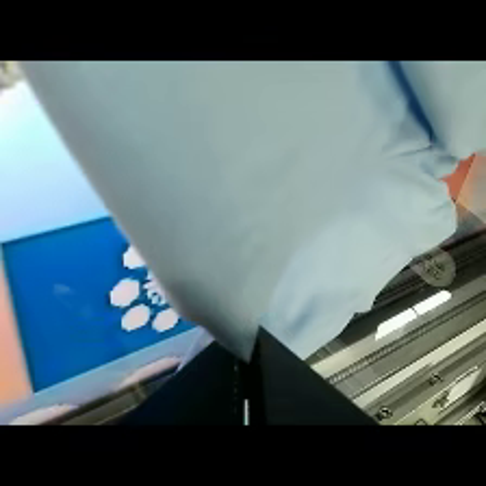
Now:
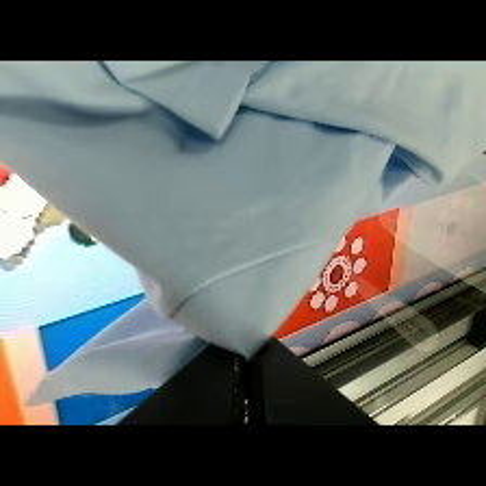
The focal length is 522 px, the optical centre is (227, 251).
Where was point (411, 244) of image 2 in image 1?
out of view
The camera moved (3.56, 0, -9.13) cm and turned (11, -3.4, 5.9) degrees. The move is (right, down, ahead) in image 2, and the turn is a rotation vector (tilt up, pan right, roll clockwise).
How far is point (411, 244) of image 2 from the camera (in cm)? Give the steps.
Same point in image 1: out of view, so can't triangulate
Depth by eye ≈ 42.3 cm
